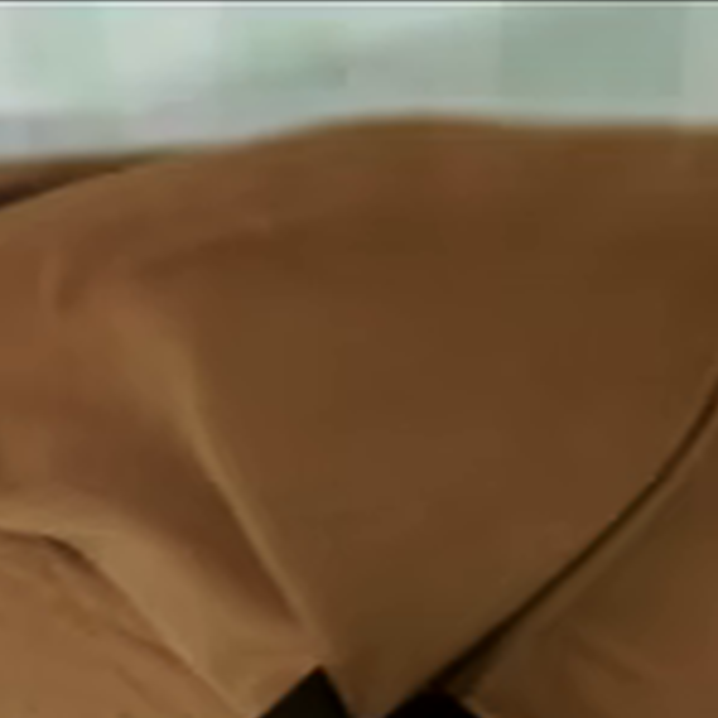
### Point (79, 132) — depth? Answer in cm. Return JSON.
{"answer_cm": 31.0}

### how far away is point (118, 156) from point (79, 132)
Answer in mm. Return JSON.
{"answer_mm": 16}

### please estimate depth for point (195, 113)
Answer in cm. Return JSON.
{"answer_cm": 28.0}

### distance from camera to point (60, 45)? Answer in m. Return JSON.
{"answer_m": 0.304}

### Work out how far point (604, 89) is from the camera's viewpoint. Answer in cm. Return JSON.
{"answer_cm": 21.7}

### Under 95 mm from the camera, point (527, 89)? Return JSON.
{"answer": false}

